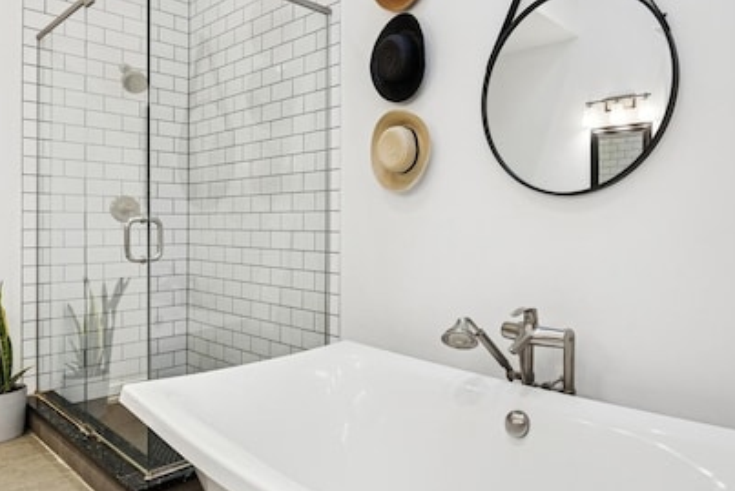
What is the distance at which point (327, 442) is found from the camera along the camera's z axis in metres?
1.76

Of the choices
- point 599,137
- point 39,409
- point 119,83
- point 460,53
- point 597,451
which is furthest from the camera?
point 39,409

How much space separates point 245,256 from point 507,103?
4.39 ft

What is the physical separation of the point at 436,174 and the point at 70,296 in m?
1.86

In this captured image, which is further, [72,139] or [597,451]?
[72,139]

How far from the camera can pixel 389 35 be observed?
2105 mm

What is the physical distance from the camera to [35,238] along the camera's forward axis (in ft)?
10.2

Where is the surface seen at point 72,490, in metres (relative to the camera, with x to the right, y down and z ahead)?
(-1.11, 0.94, 2.32)

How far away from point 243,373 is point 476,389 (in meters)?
0.73

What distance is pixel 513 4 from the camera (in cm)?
170

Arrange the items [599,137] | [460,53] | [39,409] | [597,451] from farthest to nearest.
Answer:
[39,409] → [460,53] → [599,137] → [597,451]

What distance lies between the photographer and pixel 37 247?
310 centimetres

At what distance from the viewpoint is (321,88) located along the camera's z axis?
2505 millimetres

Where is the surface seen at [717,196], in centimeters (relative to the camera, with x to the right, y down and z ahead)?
(90, -13, 128)

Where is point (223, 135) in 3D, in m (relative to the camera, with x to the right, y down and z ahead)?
(-0.58, -0.45, 2.34)

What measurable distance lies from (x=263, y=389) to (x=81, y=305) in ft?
4.36

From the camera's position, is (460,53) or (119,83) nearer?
(460,53)

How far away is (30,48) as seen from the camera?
120 inches

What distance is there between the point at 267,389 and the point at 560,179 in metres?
1.12

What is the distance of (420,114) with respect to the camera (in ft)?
6.78

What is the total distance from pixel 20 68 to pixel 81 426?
182 centimetres

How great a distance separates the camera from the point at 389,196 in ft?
7.29

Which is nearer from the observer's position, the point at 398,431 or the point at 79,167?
the point at 398,431
